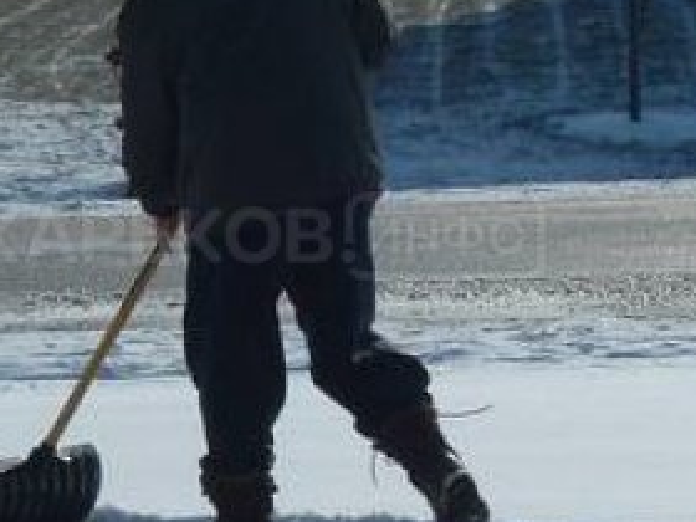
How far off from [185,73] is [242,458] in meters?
0.98

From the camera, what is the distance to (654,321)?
10989 mm

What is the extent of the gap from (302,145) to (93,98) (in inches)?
634

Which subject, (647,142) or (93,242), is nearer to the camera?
(93,242)

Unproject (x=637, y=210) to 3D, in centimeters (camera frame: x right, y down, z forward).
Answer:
(182, -32, 1589)

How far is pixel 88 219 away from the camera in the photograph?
16509 millimetres

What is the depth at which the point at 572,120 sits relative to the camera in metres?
20.5

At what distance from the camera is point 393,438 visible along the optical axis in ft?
20.9

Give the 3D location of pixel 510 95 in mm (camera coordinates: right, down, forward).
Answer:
(1404, -1427, 21772)

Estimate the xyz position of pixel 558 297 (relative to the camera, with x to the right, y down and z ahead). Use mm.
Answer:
(1008, 173, 12141)

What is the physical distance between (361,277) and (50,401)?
247 centimetres

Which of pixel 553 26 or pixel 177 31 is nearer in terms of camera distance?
pixel 177 31

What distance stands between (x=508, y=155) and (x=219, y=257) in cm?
1345

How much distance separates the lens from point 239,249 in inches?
248

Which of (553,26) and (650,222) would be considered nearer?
(650,222)

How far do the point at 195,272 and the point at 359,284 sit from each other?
42cm

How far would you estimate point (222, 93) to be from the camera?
6.23 meters

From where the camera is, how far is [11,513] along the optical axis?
21.6ft

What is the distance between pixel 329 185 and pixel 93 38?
65.3 feet

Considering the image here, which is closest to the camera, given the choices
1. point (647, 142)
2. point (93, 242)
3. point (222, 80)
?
point (222, 80)

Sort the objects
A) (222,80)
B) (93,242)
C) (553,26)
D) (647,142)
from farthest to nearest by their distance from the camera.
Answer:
(553,26) → (647,142) → (93,242) → (222,80)

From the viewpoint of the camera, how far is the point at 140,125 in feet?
20.9

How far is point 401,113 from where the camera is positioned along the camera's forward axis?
831 inches
